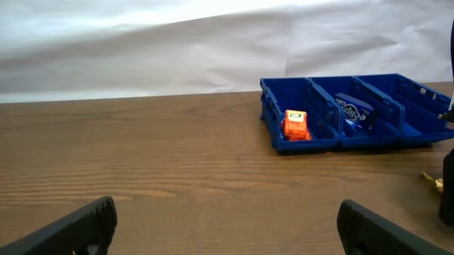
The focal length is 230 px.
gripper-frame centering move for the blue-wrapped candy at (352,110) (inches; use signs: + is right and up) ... +9, -3
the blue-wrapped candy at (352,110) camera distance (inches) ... 17
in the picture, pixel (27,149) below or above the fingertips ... above
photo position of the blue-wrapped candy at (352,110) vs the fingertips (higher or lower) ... higher
